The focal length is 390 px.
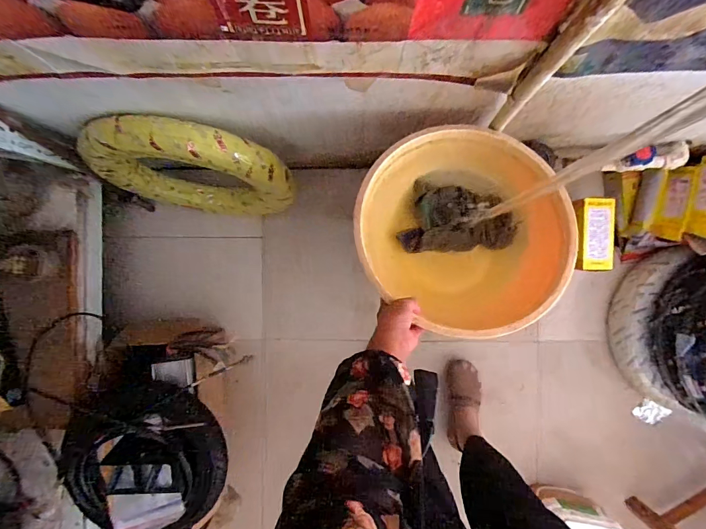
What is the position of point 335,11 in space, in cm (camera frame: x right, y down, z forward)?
(-1.9, -26.5, 40.6)

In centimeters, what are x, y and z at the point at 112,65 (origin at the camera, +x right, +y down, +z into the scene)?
(-33.3, -27.5, 53.7)

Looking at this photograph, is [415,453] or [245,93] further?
[245,93]

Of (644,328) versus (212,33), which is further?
(644,328)

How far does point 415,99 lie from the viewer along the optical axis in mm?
694

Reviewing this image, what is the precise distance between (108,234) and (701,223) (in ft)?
4.88

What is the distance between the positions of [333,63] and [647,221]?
97.3cm

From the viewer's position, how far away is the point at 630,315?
1075 millimetres

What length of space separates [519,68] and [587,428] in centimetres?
125.0

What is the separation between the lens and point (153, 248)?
4.146 ft

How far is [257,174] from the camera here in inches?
32.11

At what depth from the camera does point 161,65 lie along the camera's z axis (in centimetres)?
52.7

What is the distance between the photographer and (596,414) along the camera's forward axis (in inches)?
50.41

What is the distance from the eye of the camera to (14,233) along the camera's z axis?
870 mm

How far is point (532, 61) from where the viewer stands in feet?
1.65

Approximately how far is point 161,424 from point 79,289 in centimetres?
38.8

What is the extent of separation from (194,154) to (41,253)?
0.53 metres

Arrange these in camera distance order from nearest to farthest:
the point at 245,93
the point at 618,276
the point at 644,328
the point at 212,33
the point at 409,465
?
the point at 409,465, the point at 212,33, the point at 245,93, the point at 644,328, the point at 618,276

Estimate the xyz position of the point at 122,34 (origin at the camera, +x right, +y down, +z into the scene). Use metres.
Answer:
(-0.274, -0.272, 0.460)

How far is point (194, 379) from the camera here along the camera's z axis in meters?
0.95

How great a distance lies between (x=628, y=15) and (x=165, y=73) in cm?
57.8

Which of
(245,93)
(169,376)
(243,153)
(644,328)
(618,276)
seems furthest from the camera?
(618,276)

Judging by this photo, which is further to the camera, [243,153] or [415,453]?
[243,153]
